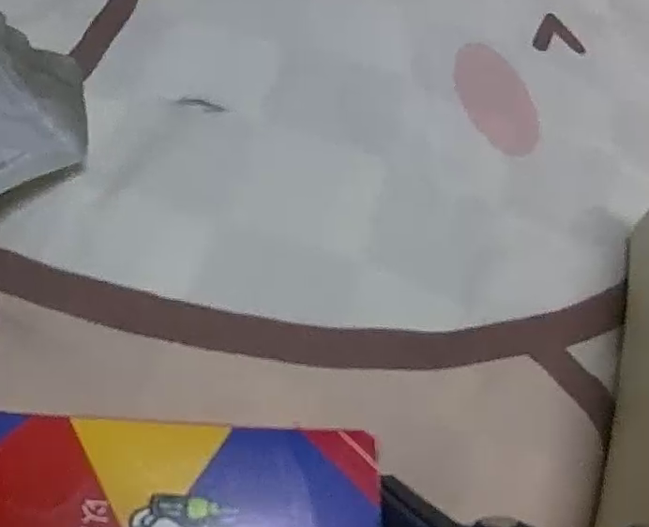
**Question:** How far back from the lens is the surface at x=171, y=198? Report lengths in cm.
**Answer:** Looks like 18.8 cm.

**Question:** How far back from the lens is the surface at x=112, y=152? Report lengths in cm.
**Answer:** Looks like 19.2 cm.

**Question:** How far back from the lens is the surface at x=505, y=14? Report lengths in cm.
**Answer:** Looks like 25.6 cm.

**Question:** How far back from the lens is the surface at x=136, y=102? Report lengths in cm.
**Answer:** Looks like 20.3 cm.

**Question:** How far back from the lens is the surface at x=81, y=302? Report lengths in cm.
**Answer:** Looks like 16.7 cm.

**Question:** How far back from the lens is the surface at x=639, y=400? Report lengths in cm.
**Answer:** Looks like 16.5 cm.

